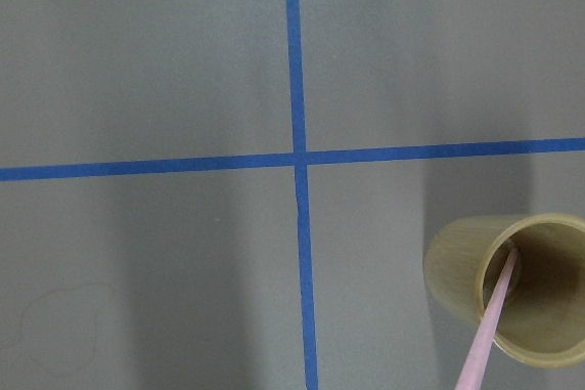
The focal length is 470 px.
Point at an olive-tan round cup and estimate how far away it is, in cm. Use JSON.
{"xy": [565, 308], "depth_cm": 29.3}
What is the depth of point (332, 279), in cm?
37.6
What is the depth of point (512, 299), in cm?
35.8
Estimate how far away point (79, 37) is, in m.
0.362
